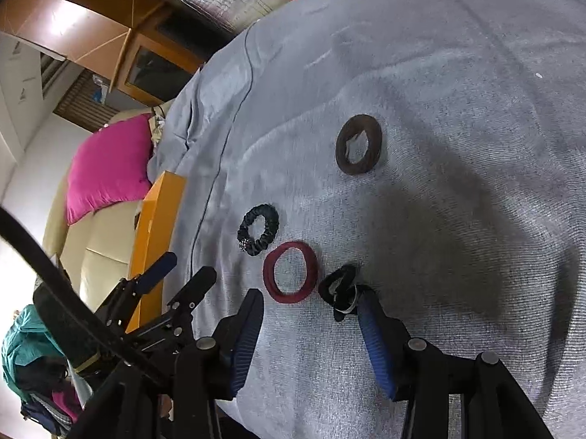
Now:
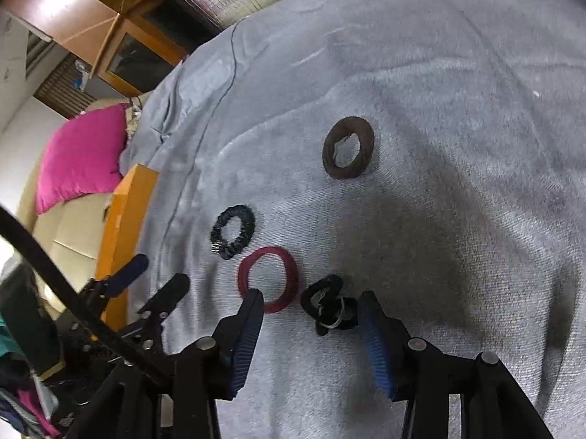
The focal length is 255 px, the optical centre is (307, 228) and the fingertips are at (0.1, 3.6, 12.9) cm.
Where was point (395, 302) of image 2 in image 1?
[403, 290]
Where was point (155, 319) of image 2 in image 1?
[184, 309]
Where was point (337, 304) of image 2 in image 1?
[351, 291]
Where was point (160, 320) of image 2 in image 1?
[189, 309]
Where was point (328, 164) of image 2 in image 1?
[341, 161]
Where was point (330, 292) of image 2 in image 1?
[344, 281]
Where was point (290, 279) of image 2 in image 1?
[310, 271]
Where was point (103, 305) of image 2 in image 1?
[135, 302]
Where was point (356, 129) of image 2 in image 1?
[364, 126]
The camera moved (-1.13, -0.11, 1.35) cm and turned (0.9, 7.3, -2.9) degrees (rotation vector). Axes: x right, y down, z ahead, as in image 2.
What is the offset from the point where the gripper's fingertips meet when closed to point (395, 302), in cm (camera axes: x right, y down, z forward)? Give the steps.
Same point in image 1: (403, 290)
Lens distortion: small
Corrected for the turn = (403, 290) rotated by (-0.9, -7.3, 2.9) degrees = (365, 296)
Disparity in x = 365 - 395 = -30 px
Pixels from centre = 365 - 307 = 58 px
Depth = (focal length · move right - pixels from centre · move ahead) / disparity = (255 · (-1.13) - 58 · 1.35) / (-30) = (-288.15 - 78.3) / (-30) = -366.45 / (-30) = 12.2 cm
Right of the camera ≈ 4.6 cm
Down from the camera ≈ 3.8 cm
From the fingertips = (right, down, depth) - fingertips = (4.6, 3.8, 12.2) - (0.1, 3.6, 12.9) = (4.5, 0.2, -0.7) cm
Would closing now pinch that exact spot? maybe
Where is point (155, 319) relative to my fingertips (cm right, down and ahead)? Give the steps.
Same point in image 1: (184, 309)
Lens distortion: too large to triangulate
Depth by eye ≈ 14.7 cm
Right of the camera ≈ -10.6 cm
Down from the camera ≈ 6.4 cm
From the fingertips = (right, down, depth) - fingertips = (-10.6, 6.4, 14.7) - (0.1, 3.6, 12.9) = (-10.7, 2.8, 1.8) cm
Would closing now pinch that exact spot? no
